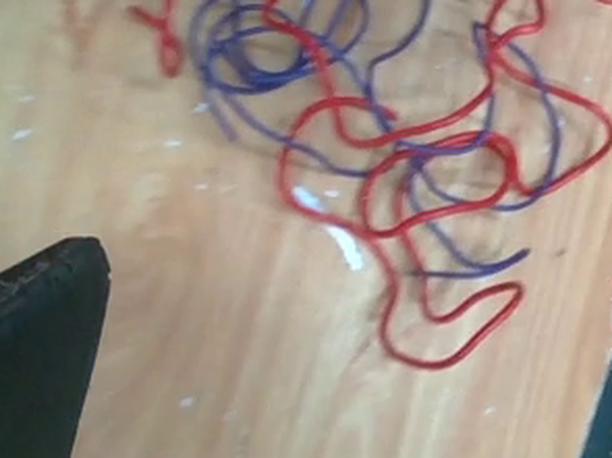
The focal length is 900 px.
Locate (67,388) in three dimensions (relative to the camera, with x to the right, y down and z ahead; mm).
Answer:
(-35, 24, 138)

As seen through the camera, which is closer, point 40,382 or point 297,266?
point 40,382

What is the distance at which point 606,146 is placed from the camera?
0.967 ft

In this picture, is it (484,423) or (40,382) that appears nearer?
(40,382)

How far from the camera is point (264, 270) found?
0.29 m

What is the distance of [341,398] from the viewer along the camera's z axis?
0.999ft

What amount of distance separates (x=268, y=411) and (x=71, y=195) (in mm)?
95

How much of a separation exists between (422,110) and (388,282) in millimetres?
58

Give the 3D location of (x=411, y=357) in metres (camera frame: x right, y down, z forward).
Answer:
(0.036, 0.043, 0.305)

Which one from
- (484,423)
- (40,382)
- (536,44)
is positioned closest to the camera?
(40,382)

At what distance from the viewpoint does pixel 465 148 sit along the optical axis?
292 mm

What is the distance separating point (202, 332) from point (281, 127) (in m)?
0.07

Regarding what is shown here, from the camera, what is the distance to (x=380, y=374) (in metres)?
0.30

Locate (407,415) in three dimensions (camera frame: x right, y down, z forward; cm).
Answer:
(3.5, 6.3, 30.8)

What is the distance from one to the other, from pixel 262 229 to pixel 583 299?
11.5 centimetres

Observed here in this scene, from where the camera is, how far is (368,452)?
30.9cm

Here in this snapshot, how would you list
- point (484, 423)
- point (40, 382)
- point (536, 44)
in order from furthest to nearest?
point (484, 423)
point (536, 44)
point (40, 382)

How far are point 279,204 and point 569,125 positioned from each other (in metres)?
0.10

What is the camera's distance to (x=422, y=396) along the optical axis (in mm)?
308

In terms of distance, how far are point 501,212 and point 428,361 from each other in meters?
0.06

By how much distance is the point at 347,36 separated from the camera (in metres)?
0.28

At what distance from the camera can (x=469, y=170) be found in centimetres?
29.6
